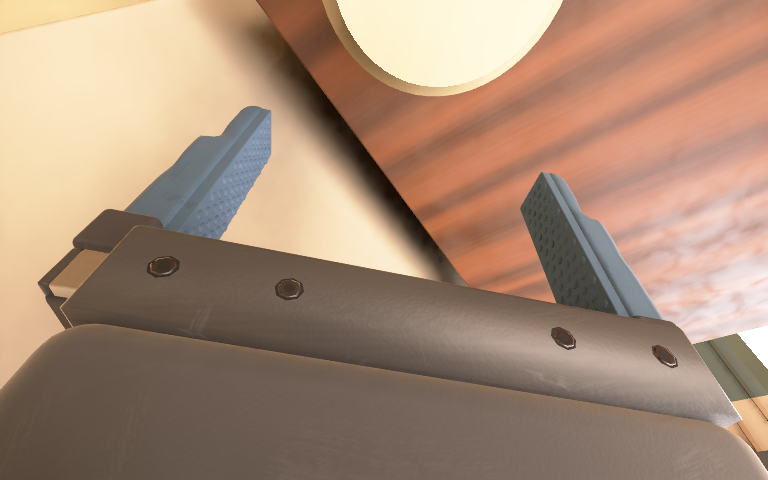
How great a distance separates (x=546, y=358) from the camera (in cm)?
6.1

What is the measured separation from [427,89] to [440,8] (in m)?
0.026

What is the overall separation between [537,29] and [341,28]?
2.34 inches

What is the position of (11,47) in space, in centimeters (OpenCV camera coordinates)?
(-14.2, -7.3, 13.5)

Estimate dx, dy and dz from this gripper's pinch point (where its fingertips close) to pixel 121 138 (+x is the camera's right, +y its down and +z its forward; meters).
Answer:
(-0.126, -0.013, 0.010)

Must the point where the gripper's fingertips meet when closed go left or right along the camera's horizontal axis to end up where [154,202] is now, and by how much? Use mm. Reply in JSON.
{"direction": "left", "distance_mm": 65}

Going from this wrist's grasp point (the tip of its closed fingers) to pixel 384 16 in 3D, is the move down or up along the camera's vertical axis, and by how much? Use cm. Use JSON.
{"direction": "up", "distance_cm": 2.9}

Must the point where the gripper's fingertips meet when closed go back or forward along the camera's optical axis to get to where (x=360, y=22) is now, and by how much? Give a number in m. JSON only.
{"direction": "back", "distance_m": 0.050}

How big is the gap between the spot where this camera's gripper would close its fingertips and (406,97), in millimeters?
120

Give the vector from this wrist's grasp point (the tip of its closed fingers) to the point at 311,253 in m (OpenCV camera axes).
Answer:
(-0.059, 0.042, 0.096)

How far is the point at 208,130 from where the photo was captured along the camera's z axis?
20.9cm

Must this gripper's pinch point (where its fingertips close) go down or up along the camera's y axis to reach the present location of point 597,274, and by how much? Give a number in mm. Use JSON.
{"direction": "down", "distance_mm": 42}

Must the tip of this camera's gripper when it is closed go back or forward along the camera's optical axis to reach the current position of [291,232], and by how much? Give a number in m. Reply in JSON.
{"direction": "forward", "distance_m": 0.087}

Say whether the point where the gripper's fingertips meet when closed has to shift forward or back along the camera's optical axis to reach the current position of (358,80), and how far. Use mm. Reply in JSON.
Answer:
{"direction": "forward", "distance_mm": 94}

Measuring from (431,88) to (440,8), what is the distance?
26mm

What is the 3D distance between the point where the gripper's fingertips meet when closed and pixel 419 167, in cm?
13.7

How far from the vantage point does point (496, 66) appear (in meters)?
0.105

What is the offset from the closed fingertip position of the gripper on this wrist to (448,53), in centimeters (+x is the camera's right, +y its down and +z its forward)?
(1.0, -2.2, -4.6)

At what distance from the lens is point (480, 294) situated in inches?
2.73

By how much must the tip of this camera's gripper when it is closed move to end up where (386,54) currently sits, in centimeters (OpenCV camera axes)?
(-0.8, -2.2, -4.5)
